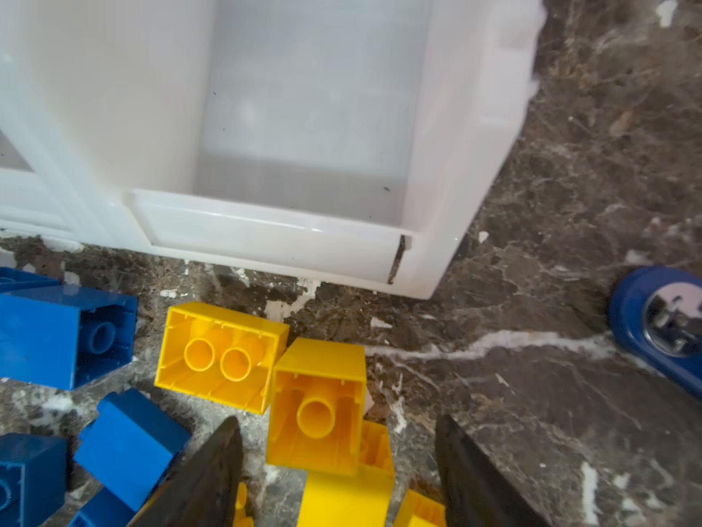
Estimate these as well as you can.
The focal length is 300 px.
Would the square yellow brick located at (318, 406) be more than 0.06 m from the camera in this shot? yes
